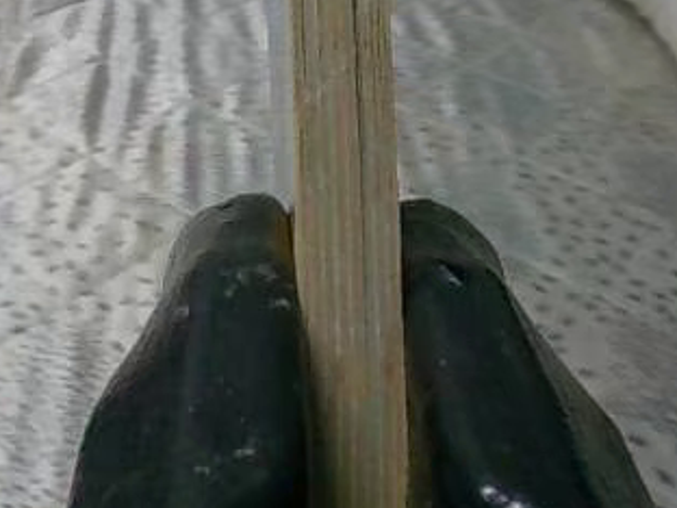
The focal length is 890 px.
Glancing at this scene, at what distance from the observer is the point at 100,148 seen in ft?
1.826

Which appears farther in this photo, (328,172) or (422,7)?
(422,7)

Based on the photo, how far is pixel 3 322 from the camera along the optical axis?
0.432 meters

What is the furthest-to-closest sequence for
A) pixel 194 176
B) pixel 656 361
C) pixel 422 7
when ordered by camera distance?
1. pixel 422 7
2. pixel 194 176
3. pixel 656 361

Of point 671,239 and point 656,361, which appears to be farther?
point 671,239

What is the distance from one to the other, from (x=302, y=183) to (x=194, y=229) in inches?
0.82

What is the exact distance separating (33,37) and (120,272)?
0.958 feet

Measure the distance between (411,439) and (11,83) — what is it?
0.610 m

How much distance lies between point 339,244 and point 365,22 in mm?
18

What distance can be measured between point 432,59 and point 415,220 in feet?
2.080

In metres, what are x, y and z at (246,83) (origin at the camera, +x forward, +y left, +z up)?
(0.637, 0.068, 0.125)

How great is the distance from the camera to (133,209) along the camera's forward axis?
510mm

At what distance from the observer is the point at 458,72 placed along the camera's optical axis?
0.678 meters

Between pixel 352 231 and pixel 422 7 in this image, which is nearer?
pixel 352 231

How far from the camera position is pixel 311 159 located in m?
0.070

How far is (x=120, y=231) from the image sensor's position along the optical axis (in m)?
0.495

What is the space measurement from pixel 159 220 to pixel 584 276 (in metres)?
0.242

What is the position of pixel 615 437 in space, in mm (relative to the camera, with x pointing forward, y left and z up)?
(66, -20, -13)

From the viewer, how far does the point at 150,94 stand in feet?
2.009

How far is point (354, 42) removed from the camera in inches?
2.82

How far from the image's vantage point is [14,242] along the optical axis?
1.567 feet

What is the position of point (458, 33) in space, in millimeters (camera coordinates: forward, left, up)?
(733, -99, 184)

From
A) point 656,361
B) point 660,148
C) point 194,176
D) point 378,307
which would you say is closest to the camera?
point 378,307
